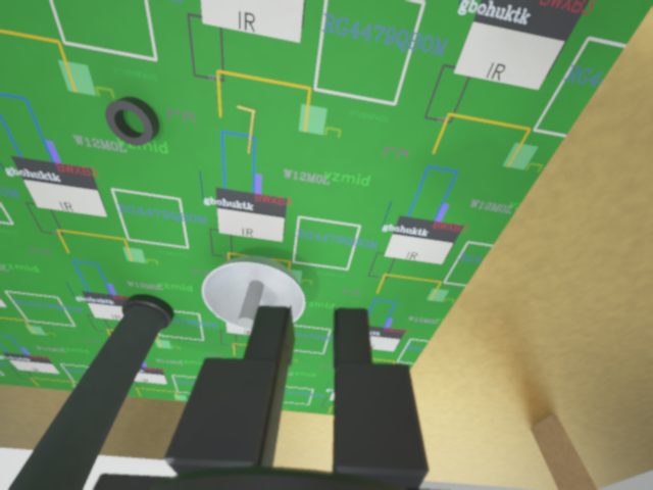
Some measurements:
the cylinder at (250, 303) z-depth ... 48 centimeters
the surface at (543, 15) z-depth ... 29 centimeters
the bowl at (237, 281) z-depth ... 52 centimeters
the hex key at (251, 125) z-depth ... 36 centimeters
the surface at (340, 232) z-depth ... 46 centimeters
